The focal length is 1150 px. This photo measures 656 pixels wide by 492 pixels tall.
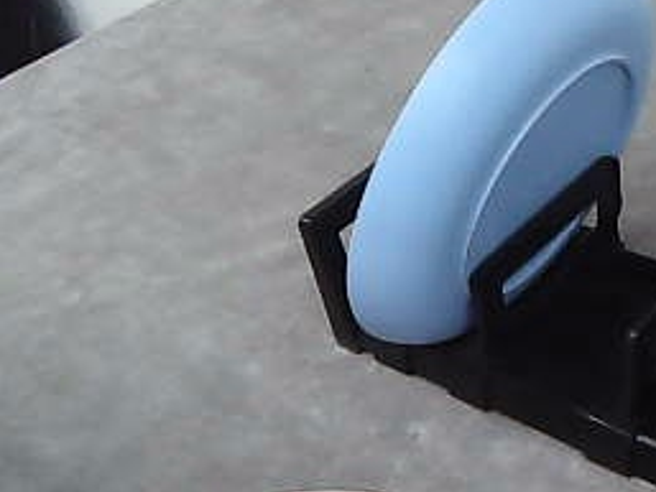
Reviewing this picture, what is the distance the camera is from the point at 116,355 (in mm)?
632

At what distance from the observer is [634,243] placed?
601 millimetres

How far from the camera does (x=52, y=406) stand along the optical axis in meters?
0.610

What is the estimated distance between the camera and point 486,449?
1.665 ft

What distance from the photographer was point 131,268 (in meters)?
0.696

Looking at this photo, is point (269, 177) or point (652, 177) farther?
point (269, 177)

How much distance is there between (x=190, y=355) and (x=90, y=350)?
6.0cm

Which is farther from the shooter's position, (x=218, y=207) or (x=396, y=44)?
(x=396, y=44)

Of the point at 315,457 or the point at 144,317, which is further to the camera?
the point at 144,317

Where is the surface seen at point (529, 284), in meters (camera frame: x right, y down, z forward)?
(0.093, 0.017, 0.529)

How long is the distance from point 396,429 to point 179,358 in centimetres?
13.9

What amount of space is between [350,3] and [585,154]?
453mm

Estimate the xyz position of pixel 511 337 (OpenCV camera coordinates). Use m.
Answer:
(0.084, 0.042, 0.524)

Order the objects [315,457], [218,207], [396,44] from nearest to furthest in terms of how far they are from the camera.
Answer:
[315,457], [218,207], [396,44]

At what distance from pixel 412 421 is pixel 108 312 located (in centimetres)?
21.2

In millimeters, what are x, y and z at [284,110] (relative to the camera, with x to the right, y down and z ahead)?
(-29, -92, 812)

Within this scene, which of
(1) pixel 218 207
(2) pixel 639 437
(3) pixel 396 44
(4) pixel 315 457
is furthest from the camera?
(3) pixel 396 44

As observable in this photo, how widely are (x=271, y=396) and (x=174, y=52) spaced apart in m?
0.430

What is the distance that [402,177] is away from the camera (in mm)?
435

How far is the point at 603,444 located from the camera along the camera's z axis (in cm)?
47.5

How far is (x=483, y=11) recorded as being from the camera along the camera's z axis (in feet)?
1.414

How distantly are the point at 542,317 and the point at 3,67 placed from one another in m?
1.535

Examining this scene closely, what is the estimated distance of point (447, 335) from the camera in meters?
0.511
